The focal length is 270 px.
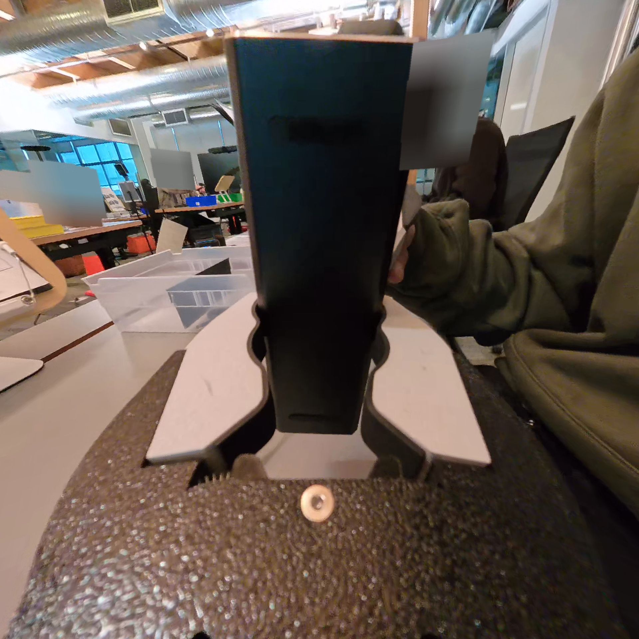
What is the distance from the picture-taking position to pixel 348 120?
71 millimetres

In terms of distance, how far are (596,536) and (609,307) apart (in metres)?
0.168

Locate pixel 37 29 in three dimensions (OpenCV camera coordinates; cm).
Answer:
(-315.6, -324.6, 300.0)

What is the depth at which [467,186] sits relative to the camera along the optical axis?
1.065 metres

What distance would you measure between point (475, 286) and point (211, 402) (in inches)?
11.46

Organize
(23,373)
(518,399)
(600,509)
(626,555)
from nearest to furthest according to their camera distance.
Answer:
(626,555)
(600,509)
(518,399)
(23,373)

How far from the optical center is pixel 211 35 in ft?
12.536

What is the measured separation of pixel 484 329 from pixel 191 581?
0.356m

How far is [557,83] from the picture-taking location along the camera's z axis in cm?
280.6

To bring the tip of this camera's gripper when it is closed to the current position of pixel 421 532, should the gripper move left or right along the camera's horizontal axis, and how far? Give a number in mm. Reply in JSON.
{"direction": "right", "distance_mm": 18}

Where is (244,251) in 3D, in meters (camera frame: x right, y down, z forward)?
(-0.162, -0.147, 0.575)

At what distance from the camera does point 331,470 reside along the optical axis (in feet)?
0.699

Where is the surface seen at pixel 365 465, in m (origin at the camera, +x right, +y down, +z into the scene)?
(0.037, 0.117, 0.215)

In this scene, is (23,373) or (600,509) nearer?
(600,509)

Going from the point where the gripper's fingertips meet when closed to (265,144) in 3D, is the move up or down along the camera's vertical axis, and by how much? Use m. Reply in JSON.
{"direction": "up", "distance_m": 0.038}

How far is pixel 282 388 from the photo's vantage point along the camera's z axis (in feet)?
0.421

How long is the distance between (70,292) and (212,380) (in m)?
4.334

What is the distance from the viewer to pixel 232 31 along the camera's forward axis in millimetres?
3710

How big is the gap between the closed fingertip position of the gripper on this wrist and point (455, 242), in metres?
0.194

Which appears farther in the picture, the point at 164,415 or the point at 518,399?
the point at 518,399

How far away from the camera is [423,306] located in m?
0.313

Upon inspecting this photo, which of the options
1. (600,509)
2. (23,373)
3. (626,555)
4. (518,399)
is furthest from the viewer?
(23,373)

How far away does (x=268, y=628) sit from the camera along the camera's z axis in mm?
36

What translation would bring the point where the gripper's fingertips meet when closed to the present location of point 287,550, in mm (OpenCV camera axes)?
(-5, 48, -100)

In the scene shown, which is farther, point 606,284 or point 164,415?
point 606,284

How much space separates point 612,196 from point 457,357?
264 millimetres

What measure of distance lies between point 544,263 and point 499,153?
0.987 m
